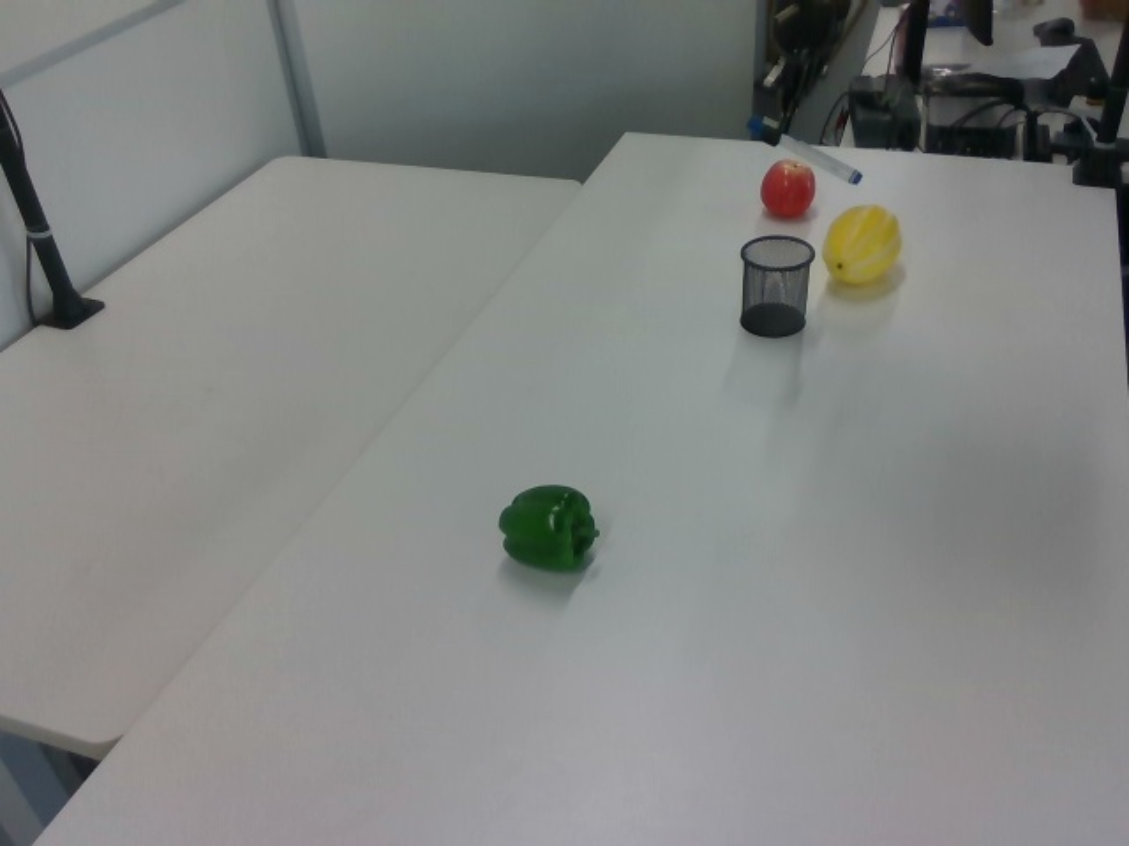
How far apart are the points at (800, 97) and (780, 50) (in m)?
0.09
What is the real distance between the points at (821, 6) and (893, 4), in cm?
13.5
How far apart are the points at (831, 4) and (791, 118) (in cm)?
14.4
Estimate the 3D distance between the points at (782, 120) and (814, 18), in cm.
13.1
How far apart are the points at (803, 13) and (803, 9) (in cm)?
0.3
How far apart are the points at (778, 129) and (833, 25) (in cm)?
13.6
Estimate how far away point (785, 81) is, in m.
1.13
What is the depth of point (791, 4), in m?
1.07
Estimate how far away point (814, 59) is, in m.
1.14
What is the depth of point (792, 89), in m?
1.14
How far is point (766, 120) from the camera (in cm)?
117.9
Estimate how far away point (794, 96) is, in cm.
114.3
